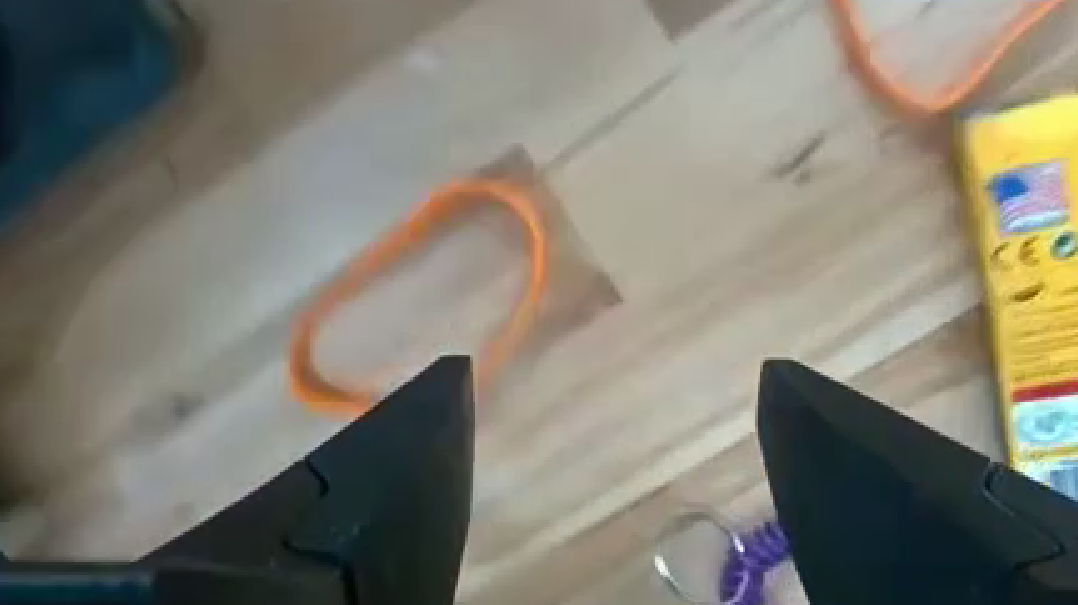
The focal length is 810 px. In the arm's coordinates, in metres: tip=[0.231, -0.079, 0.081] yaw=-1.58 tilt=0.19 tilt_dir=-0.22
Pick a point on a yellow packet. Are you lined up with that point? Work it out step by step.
Yellow packet: at (1074, 291)
Spot straight below the gripper: (566, 284)
Gap right in the image ~ 0.105 m
Gap up in the image ~ 0.002 m
Image right, in the arm's axes = (cos(yaw), sin(yaw)) = (cos(-1.58), sin(-1.58)) = (-0.009, -1.000)
Image up, in the arm's axes = (-sin(yaw), cos(yaw)) = (1.000, -0.009)
Move = gap right * image right + gap up * image up = 0.105 * (-0.009, -1.000) + 0.002 * (1.000, -0.009) = (0.001, -0.105) m
New position = tip + move = (0.231, -0.079) + (0.001, -0.105) = (0.232, -0.184) m
Length of the move = sqrt(0.001**2 + (-0.105)**2) = 0.105 m
Lined up (within 0.02 m)? 0.105 >= 0.02, so no
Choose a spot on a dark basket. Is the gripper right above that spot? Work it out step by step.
Dark basket: at (33, 81)
Spot straight below the gripper: (566, 284)
Gap right in the image ~ -0.122 m
Gap up in the image ~ 0.048 m
Image right, in the arm's axes = (cos(yaw), sin(yaw)) = (cos(-1.58), sin(-1.58)) = (-0.009, -1.000)
Image up, in the arm's axes = (-sin(yaw), cos(yaw)) = (1.000, -0.009)
Move = gap right * image right + gap up * image up = -0.122 * (-0.009, -1.000) + 0.048 * (1.000, -0.009) = (0.049, 0.122) m
New position = tip + move = (0.231, -0.079) + (0.049, 0.122) = (0.280, 0.043) m
Length of the move = sqrt(0.049**2 + 0.122**2) = 0.131 m
Lined up (within 0.02 m)? 0.131 >= 0.02, so no
